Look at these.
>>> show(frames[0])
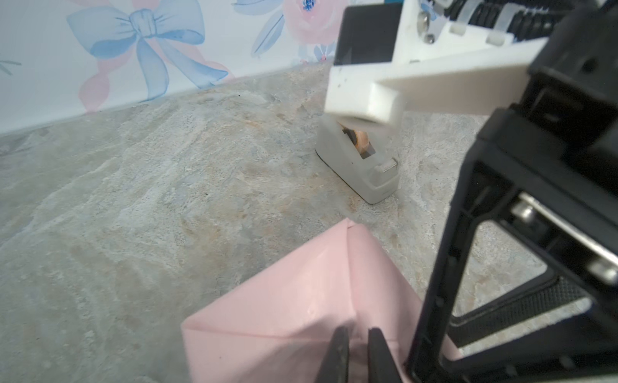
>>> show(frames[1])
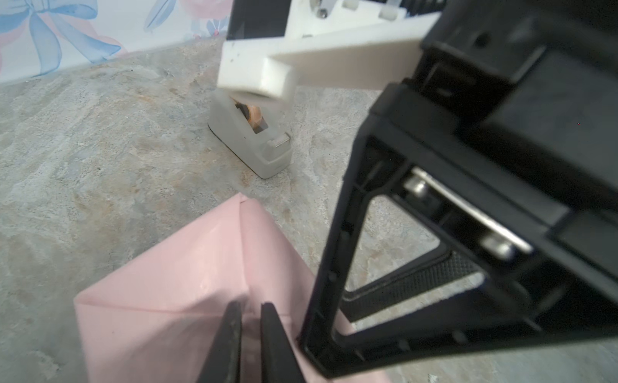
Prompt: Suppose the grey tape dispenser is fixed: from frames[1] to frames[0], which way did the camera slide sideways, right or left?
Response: left

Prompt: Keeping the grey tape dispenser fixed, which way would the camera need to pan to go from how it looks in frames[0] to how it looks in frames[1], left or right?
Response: right

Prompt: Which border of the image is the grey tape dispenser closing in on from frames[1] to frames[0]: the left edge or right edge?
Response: right edge

